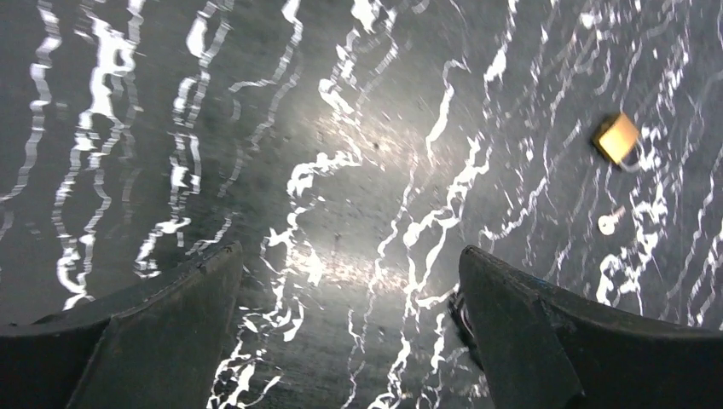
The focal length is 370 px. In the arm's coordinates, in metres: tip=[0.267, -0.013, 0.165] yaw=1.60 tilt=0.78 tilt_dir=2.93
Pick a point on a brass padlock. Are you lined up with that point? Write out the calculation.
Brass padlock: at (615, 138)
Where the gripper would land if lowered vertically: (308, 206)
Error right in the picture ≈ 0.281 m
Error up in the picture ≈ 0.059 m
Picture right, in the arm's axes = (cos(yaw), sin(yaw)) = (cos(1.60), sin(1.60)) = (-0.029, 1.000)
Picture up, in the arm's axes = (-sin(yaw), cos(yaw)) = (-1.000, -0.029)
Move = error right * picture right + error up * picture up = 0.281 * (-0.029, 1.000) + 0.059 * (-1.000, -0.029) = (-0.067, 0.279) m
Target = tip + move = (0.267, -0.013) + (-0.067, 0.279) = (0.200, 0.266) m
Length of the move = sqrt((-0.067)^2 + 0.279^2) = 0.287 m
Lined up (within 0.02 m)? 0.287 >= 0.02, so no
